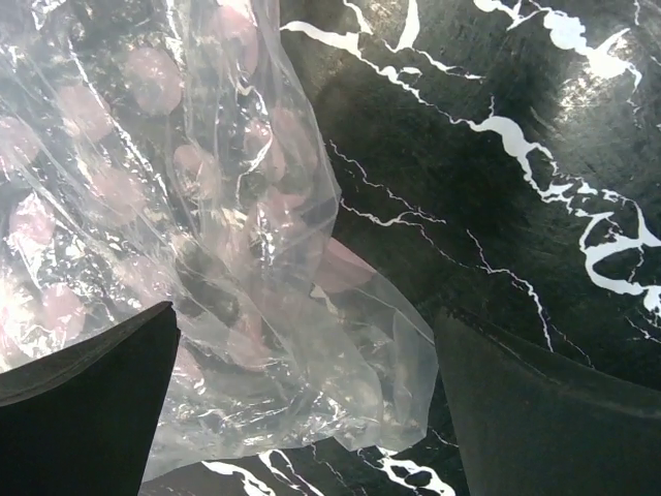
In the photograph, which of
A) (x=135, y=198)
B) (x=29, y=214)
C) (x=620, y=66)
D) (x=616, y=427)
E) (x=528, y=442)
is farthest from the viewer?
(x=29, y=214)

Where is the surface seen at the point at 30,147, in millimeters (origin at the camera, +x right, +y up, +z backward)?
(-168, 56, -242)

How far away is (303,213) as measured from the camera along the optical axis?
0.213 meters

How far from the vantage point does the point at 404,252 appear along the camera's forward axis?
20.6 centimetres

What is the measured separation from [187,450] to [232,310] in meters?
0.115

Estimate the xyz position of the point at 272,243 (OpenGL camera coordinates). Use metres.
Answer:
(-0.029, 0.002, -0.221)

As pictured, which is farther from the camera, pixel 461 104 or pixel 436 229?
pixel 436 229

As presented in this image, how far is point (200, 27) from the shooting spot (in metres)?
0.192

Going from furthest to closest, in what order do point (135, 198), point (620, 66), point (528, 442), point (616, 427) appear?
point (135, 198)
point (620, 66)
point (528, 442)
point (616, 427)

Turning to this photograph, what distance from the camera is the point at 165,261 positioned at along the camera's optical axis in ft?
0.793

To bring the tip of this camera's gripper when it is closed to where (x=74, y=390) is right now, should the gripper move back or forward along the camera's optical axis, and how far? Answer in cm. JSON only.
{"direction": "back", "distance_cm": 6.8}

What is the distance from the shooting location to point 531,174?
0.177 meters

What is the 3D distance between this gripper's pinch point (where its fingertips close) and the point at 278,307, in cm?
8.5

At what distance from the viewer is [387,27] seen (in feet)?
0.569

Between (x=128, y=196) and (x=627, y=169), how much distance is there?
0.226 meters

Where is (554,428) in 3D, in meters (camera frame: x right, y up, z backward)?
(0.038, -0.031, -0.077)

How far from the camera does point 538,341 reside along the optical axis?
20.2 centimetres

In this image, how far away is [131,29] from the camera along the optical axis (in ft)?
0.660

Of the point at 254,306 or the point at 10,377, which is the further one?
the point at 254,306

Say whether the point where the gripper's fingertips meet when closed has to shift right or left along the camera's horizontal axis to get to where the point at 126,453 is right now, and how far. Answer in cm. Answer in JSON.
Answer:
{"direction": "left", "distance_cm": 4.0}

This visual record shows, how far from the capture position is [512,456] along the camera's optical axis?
3.64 inches

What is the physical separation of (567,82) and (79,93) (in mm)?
220

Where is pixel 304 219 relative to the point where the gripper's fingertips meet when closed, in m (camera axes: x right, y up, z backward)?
(-0.004, 0.034, -0.065)

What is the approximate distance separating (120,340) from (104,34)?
0.556ft

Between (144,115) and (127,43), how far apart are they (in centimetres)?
3.2

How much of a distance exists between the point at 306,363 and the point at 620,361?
5.64 inches

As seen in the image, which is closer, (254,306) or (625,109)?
(625,109)
